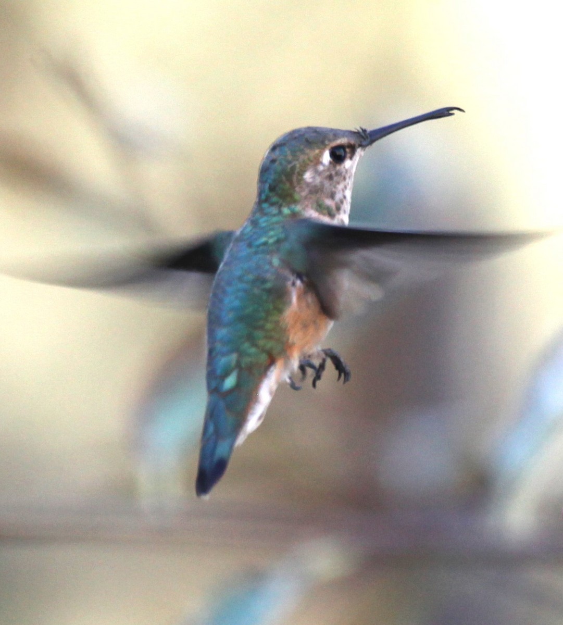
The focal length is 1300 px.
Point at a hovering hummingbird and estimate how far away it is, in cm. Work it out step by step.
Position in the image: (294, 279)
Opposite edges: (197, 493), (448, 107)
Apparent size = sqrt((448 - 197)^2 + (493 - 107)^2) = 460 px
True size: about 7.8 cm
Depth = focal length * true size / apparent size = 1300 * 7.8 / 460 = 22.0 cm
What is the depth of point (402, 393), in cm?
30.2
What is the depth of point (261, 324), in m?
0.221
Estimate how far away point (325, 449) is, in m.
0.279
